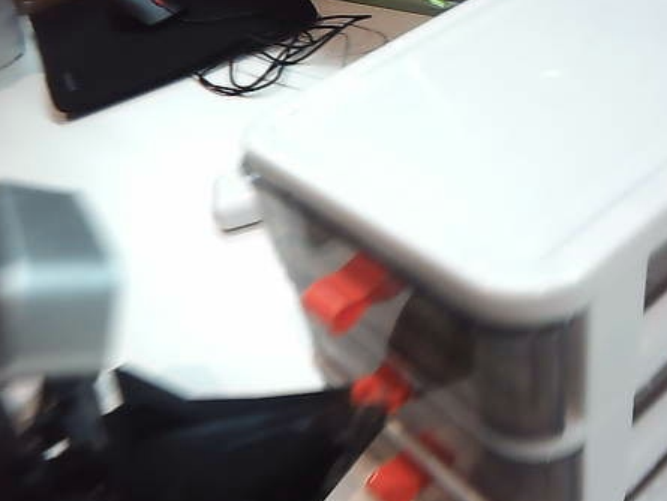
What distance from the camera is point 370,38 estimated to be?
686 millimetres

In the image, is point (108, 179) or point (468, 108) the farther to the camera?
point (108, 179)

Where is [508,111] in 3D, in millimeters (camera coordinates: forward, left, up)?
(204, -52, 41)

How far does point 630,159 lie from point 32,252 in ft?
0.46

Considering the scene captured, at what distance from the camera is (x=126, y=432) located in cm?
19.9

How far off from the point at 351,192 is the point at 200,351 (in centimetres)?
22.8

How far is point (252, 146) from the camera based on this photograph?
21.7 cm

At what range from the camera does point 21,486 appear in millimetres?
169

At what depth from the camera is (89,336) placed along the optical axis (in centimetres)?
14.3

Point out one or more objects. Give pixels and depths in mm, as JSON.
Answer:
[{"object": "mouse", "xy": [149, 3], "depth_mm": 791}, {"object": "small white case", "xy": [236, 200], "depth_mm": 468}]

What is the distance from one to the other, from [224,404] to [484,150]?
0.11 meters

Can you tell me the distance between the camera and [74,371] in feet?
0.48

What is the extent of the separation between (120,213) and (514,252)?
42.6cm

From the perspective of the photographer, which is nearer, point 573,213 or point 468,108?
point 573,213

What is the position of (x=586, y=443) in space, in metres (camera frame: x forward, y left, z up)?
(0.177, -0.066, -0.050)

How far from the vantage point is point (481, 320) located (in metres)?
0.15

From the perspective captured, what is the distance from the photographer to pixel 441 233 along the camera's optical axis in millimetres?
166

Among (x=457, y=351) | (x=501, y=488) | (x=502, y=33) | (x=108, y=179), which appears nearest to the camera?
(x=457, y=351)
